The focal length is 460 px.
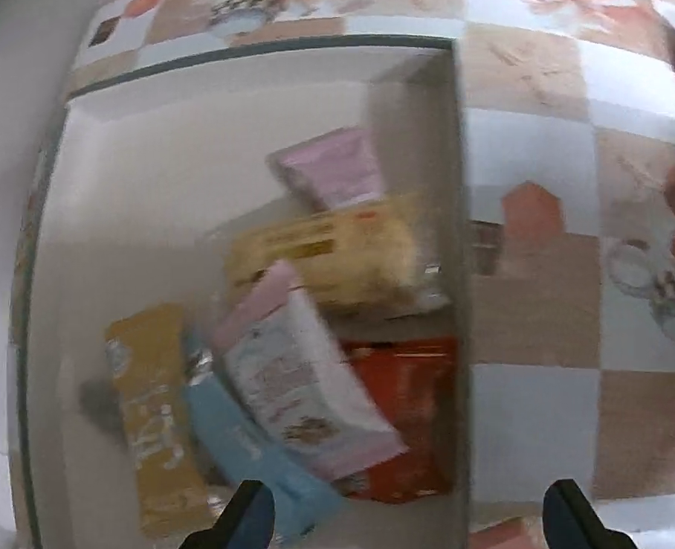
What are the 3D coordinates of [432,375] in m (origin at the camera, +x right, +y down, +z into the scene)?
(0.037, 0.039, 0.172)

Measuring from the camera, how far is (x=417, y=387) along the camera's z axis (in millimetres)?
171

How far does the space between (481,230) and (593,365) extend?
0.082 m

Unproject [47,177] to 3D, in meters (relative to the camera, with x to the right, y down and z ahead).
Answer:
(-0.159, -0.061, 0.212)

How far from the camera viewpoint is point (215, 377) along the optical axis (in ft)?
0.620

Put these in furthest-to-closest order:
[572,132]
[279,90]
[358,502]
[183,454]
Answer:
[279,90], [572,132], [358,502], [183,454]

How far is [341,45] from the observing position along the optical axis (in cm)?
20.2

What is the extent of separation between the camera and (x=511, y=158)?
21.0cm

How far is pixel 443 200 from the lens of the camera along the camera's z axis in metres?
0.206

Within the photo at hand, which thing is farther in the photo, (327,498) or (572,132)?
(572,132)

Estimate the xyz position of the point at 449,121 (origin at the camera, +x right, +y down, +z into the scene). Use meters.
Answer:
(0.050, -0.075, 0.208)

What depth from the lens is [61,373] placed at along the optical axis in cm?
21.7

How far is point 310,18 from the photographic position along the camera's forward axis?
0.245 m

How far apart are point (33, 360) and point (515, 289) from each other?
240 millimetres

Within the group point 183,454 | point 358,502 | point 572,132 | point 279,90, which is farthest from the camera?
point 279,90

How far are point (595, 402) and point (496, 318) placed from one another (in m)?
0.061

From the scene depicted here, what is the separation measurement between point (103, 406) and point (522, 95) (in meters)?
0.269

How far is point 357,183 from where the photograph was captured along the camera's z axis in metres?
0.211

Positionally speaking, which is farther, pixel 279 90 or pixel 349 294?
pixel 279 90

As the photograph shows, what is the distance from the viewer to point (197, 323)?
210mm

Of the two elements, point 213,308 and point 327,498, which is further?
point 213,308

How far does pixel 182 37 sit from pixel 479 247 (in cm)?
22.6

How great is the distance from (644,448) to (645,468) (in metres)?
0.010
